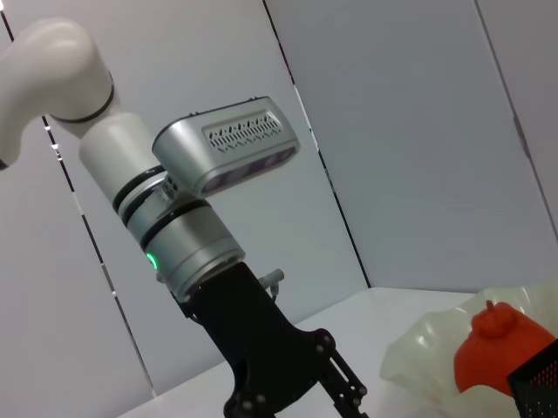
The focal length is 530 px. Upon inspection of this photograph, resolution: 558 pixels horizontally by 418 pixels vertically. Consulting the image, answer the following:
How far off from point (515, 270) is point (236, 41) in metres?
0.58

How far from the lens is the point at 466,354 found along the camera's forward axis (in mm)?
450

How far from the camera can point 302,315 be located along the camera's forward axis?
922mm

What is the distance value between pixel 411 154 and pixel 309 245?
27.0 cm

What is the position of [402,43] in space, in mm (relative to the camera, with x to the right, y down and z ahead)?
(153, -218, 691)

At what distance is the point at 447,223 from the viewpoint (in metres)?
0.74

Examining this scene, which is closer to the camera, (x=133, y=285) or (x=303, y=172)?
(x=133, y=285)

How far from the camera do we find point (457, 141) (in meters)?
0.67

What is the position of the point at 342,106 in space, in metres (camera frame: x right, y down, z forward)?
(0.092, -0.167, 0.849)

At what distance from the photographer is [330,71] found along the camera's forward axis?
84.4cm

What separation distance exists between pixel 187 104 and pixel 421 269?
1.524 ft

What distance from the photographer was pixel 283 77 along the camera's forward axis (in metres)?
0.94

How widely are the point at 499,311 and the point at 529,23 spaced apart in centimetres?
29.6

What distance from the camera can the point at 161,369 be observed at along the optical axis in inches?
32.80

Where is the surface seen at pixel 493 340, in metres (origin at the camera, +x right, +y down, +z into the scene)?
(0.169, 0.106, 0.433)

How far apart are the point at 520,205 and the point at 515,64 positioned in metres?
0.17

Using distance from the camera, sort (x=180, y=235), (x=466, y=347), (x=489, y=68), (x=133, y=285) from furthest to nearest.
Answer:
1. (x=133, y=285)
2. (x=489, y=68)
3. (x=466, y=347)
4. (x=180, y=235)

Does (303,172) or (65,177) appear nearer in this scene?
(65,177)

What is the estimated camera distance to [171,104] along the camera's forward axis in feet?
2.85

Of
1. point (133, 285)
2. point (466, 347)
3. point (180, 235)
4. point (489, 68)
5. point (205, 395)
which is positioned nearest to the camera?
point (180, 235)

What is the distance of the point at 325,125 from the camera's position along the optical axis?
0.91 meters

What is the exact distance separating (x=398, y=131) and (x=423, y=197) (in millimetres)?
101
